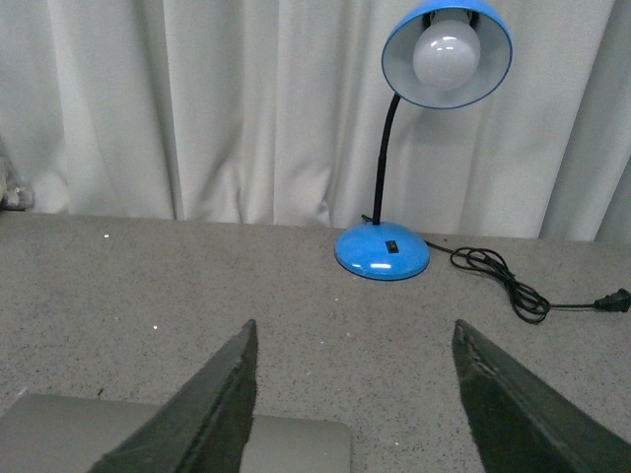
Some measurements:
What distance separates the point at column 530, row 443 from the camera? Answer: 70 millimetres
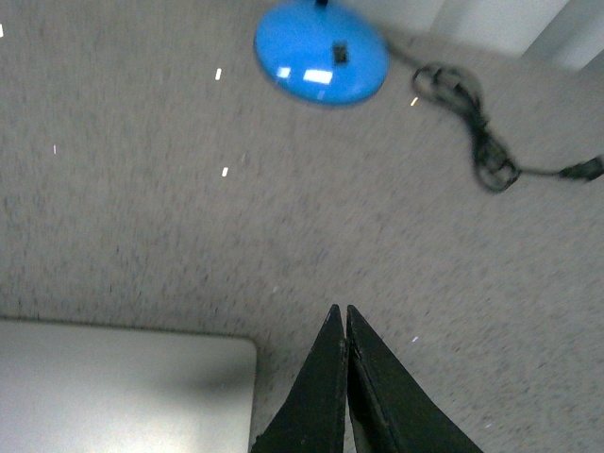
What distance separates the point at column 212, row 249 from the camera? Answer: 285 millimetres
